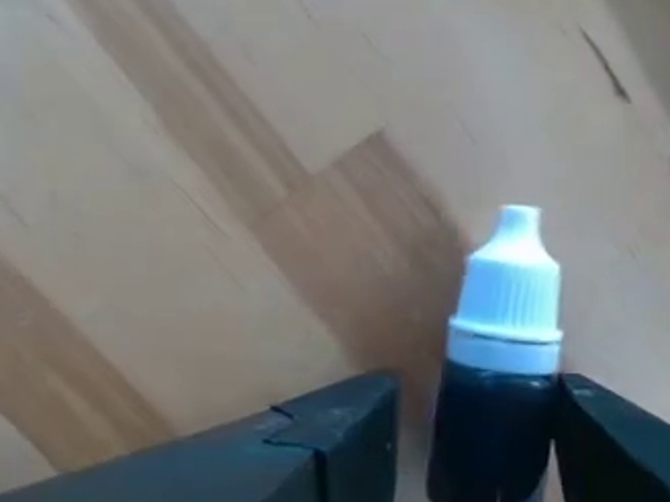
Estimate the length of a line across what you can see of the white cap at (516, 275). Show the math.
Real span ≈ 1.3 cm
Endpoints: (466, 275), (558, 275)
Apparent span = 558 − 466 = 92 px
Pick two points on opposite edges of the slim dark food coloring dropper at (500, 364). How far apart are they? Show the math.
Real span ≈ 1.6 cm
Endpoints: (447, 359), (557, 370)
Apparent span = √((557 − 447)² + (370 − 359)²) = 111 px
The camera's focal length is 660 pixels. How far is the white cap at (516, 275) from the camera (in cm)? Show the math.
Distance = focal length × real span / apparent span = 660 × 1.3 / 92 = 9.3 cm
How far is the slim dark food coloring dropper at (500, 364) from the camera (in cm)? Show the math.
Distance = focal length × real span / apparent span = 660 × 1.6 / 111 = 9.5 cm
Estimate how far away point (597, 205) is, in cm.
11.3
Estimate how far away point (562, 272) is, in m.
0.112
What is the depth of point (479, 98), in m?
0.105
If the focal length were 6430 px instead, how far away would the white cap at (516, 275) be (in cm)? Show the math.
Distance = focal length × real span / apparent span = 6430 × 1.3 / 92 = 90.9 cm
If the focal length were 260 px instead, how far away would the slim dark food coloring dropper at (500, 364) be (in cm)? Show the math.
Distance = focal length × real span / apparent span = 260 × 1.6 / 111 = 3.7 cm
